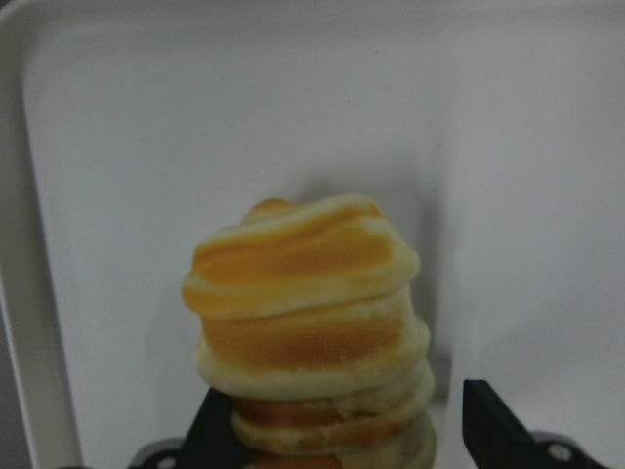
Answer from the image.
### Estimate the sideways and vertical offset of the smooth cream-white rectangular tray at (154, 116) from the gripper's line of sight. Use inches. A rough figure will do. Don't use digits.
Two inches left; four inches up

